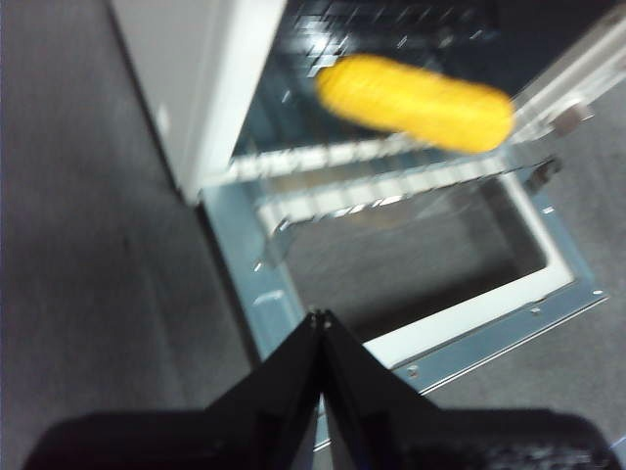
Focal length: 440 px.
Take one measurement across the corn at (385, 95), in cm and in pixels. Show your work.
Real size ≈ 13.5 cm
Edges: (317, 77), (511, 129)
Size in the image = √((511 - 317)² + (129 - 77)²) = 201 px
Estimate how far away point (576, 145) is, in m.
0.514
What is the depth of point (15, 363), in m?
0.237
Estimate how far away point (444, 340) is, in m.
0.292
